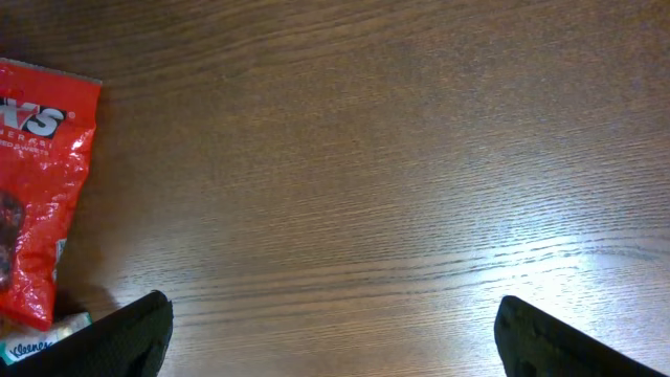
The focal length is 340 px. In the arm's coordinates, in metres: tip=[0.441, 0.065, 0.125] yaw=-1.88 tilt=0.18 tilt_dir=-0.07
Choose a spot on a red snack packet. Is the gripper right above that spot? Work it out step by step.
Red snack packet: at (47, 97)
Going straight down, the gripper lands at: (341, 189)
Offset right in the image: about -0.180 m
Offset up in the image: about 0.059 m
Image right, in the arm's axes = (cos(yaw), sin(yaw)) = (cos(-1.88), sin(-1.88)) = (-0.304, -0.953)
Image up, in the arm's axes = (-sin(yaw), cos(yaw)) = (0.953, -0.304)
Move = offset right * image right + offset up * image up = -0.180 * (-0.304, -0.953) + 0.059 * (0.953, -0.304) = (0.111, 0.154) m
New position = tip + move = (0.441, 0.065) + (0.111, 0.154) = (0.552, 0.219) m
Length of the move = sqrt(0.111^2 + 0.154^2) = 0.190 m
Lined up (within 0.02 m)? 0.190 >= 0.02, so no
